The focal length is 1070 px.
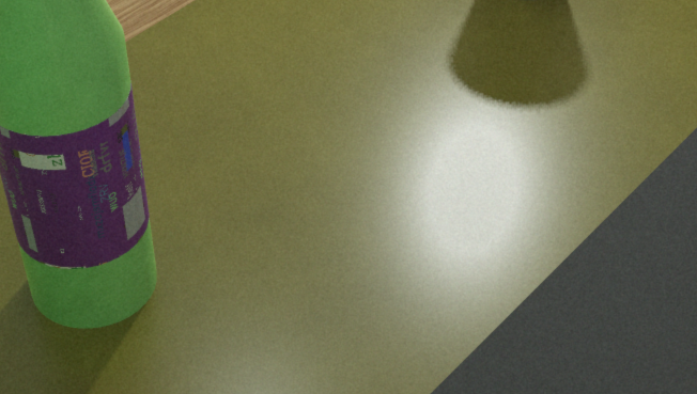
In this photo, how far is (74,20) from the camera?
0.395 m

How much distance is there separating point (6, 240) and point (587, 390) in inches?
11.35

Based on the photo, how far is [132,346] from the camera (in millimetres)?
485

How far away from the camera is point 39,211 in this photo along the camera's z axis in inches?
17.44

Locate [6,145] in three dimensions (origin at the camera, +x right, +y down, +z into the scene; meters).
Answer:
(-0.136, -0.020, 0.424)

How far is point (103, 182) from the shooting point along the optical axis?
43.9cm

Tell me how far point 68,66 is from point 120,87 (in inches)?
1.14

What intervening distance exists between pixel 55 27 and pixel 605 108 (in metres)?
0.346

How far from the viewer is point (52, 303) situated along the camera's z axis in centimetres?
48.4

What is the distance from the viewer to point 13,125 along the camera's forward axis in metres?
0.413

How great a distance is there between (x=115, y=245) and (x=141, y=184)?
29mm

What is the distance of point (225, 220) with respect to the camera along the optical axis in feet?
1.795

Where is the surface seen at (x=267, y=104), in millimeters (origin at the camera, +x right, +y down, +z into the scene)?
(-47, -54, 619)

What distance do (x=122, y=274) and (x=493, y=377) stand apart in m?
0.171

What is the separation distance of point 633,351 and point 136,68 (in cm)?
33.1

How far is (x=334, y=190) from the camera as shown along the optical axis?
0.566 m

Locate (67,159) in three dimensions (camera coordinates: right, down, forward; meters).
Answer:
(-0.111, -0.015, 0.423)

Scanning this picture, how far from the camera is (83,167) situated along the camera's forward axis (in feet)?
1.407
